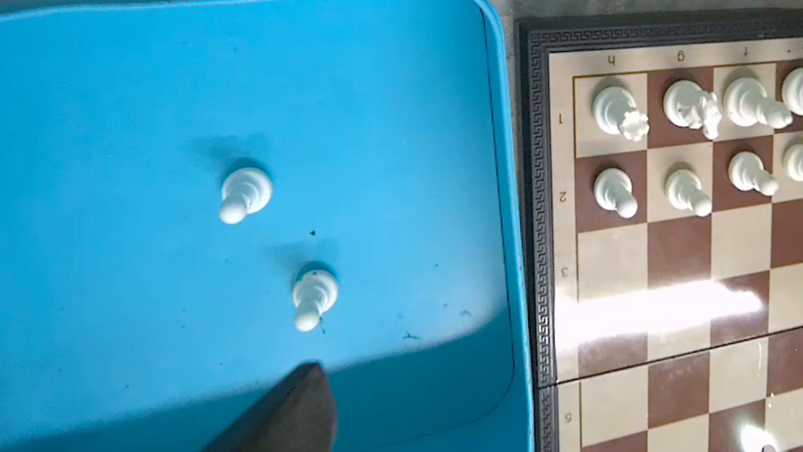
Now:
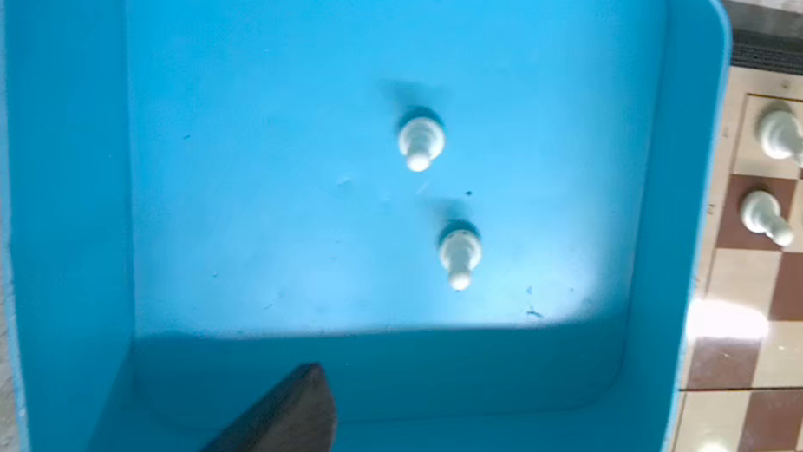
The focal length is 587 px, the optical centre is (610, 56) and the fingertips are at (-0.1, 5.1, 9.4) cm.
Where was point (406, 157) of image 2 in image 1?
[219, 211]
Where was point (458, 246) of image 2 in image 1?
[308, 288]
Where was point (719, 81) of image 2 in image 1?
[500, 73]
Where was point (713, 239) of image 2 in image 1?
[572, 225]
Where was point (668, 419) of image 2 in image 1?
[529, 412]
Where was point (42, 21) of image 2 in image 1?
out of view
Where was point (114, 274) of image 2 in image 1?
out of view
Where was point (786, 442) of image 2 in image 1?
[697, 407]
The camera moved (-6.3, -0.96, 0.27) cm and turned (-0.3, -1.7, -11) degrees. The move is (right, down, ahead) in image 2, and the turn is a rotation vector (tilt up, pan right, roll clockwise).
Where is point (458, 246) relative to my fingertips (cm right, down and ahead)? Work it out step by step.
In image 1: (308, 288)
Lens distortion: small
Without the rotation = (308, 288) rotated by (0.3, 1.7, 11) degrees = (293, 222)
Disparity in x = 293 - 458 = -165 px
Pixels from centre = 293 - 610 = -317 px
Depth = (focal length * move right - pixels from centre * move ahead) / disparity = (587 * (-6.3) - (-317) * 0.27) / (-165) = (-3698.1 - (-85.59)) / (-165) = -3612.51 / (-165) = 21.9 cm
Right of the camera ≈ -5.7 cm
Down from the camera ≈ 6.6 cm
From the fingertips = (right, down, depth) - fingertips = (-5.7, 6.6, 21.9) - (-0.1, 5.1, 9.4) = (-5.6, 1.5, 12.5) cm
Between the fingers? no
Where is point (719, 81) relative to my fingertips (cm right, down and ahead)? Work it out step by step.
In image 1: (500, 73)
Lens distortion: small
Without the rotation = (500, 73) rotated by (0.3, 1.7, 11) degrees = (517, 50)
Disparity in x = 517 - 719 = -202 px
Pixels from centre = 517 - 610 = -93 px
Depth = (focal length * move right - pixels from centre * move ahead) / disparity = (587 * (-6.3) - (-93) * 0.27) / (-202) = (-3698.1 - (-25.11)) / (-202) = -3672.99 / (-202) = 18.2 cm
Right of the camera = (x - centre x) * depth / focal length = (719 - 610) * 18.2 / 587 = 3.4 cm
Down from the camera = (y - centre y) * depth / focal length = (81 - 56) * 18.2 / 587 = 0.8 cm
From the fingertips = (right, down, depth) - fingertips = (3.4, 0.8, 18.2) - (-0.1, 5.1, 9.4) = (3.5, -4.3, 8.8) cm
Between the fingers? no
